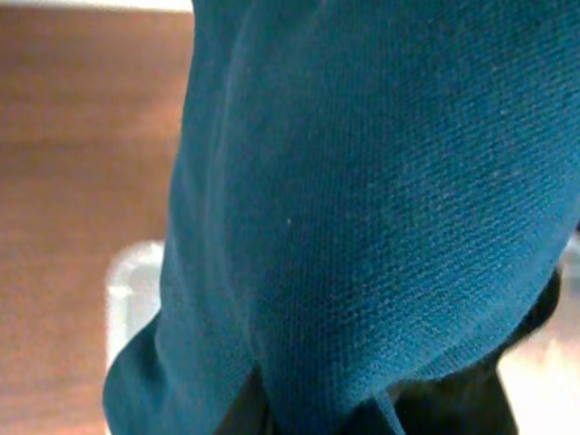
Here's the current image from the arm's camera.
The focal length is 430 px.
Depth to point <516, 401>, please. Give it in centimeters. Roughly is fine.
46 cm.

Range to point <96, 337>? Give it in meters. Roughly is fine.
0.41 m.

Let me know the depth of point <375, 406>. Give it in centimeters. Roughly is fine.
7 cm.

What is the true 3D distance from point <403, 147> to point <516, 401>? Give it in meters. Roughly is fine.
0.50 m.

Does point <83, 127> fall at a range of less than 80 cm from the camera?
Yes.

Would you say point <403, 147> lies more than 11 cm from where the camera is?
No.

